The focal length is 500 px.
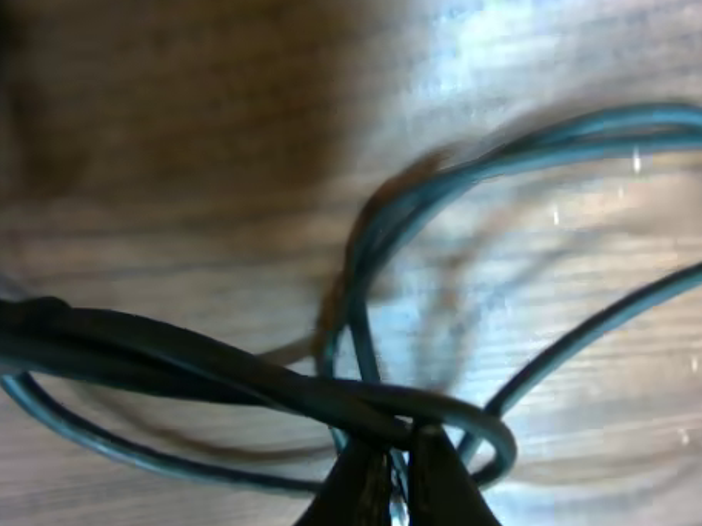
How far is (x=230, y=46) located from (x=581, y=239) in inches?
3.11

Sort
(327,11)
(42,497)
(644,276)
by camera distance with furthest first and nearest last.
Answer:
1. (42,497)
2. (644,276)
3. (327,11)

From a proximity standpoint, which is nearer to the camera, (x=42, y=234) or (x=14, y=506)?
(x=42, y=234)

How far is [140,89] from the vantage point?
8.9cm

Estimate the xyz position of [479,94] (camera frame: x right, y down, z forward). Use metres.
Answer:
(0.024, -0.031, 0.090)

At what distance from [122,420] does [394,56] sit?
10.4 cm

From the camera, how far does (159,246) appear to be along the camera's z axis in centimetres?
10.4

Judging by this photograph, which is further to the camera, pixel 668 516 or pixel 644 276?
pixel 668 516

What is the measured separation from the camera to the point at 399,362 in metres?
0.120

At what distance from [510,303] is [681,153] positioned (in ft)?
0.157

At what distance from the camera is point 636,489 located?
0.489 ft

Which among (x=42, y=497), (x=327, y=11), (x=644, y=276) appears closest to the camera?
(x=327, y=11)

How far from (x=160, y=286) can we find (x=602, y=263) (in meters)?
0.096

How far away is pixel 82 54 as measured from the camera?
8.7 cm

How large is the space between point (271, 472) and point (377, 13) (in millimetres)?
115

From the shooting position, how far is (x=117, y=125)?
0.302 feet

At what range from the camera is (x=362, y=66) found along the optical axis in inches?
3.45

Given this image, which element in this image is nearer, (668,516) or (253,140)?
(253,140)

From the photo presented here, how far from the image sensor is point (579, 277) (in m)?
0.109

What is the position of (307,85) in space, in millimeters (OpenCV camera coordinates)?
(-7, -31, 89)

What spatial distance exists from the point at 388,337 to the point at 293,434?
38 mm

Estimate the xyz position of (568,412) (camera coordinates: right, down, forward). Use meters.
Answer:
(0.060, 0.041, 0.131)

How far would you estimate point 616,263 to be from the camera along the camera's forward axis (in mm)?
108
